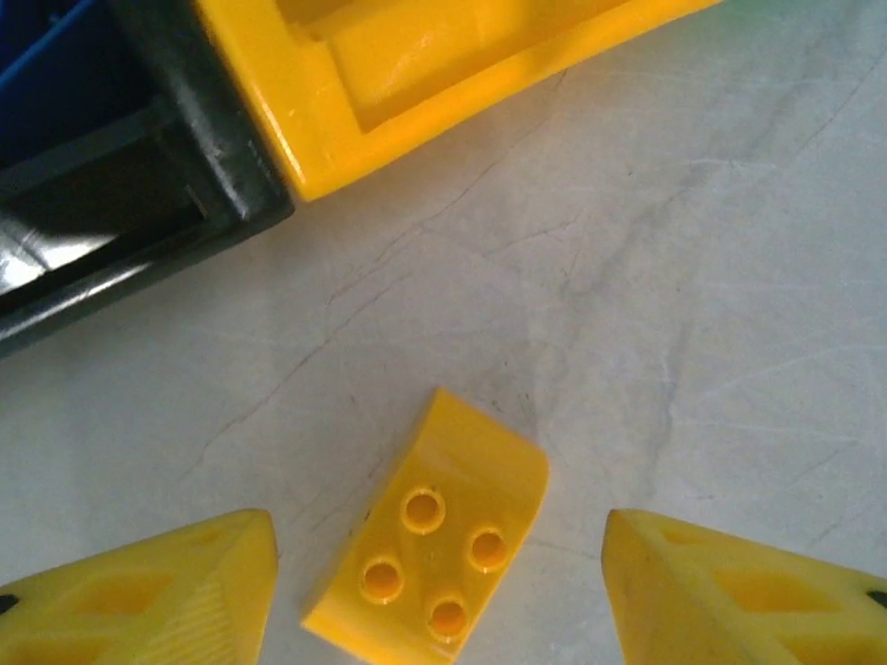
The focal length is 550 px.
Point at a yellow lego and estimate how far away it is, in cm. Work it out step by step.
Pixel: (428, 547)
Opposite edges: (370, 506), (499, 582)
Size in the image = √((499 − 370)² + (582 − 506)²) = 150 px
Physical size ≈ 3.2 cm
Distance = focal length × physical size / size in the image = 550 × 3.2 / 150 = 11.7 cm
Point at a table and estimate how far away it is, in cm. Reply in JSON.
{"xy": [665, 277], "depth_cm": 14.5}
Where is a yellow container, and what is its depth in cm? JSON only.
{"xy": [417, 69], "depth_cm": 9.9}
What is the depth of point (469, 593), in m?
0.11
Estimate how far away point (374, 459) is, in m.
0.13
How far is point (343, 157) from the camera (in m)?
0.10
